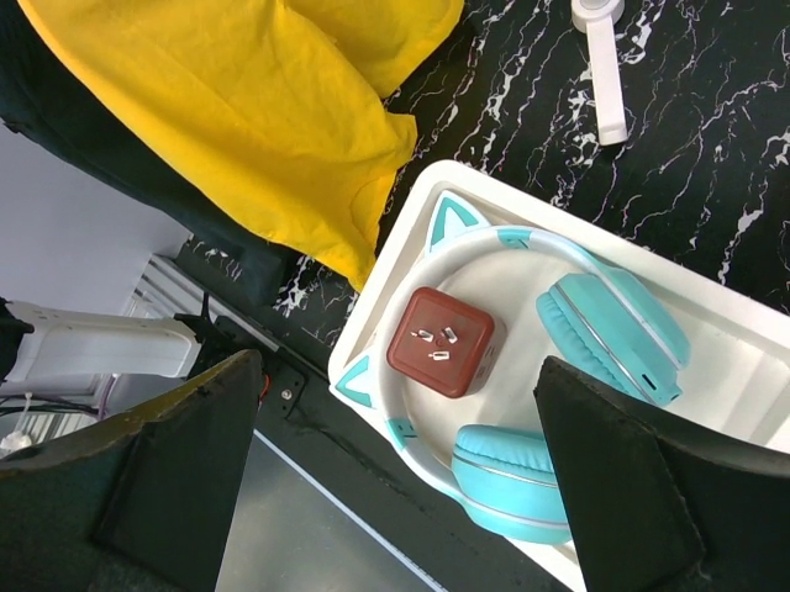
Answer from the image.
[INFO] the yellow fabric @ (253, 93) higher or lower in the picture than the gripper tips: Higher.
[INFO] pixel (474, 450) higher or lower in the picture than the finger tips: Lower.
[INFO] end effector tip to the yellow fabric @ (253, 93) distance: 43.1 cm.
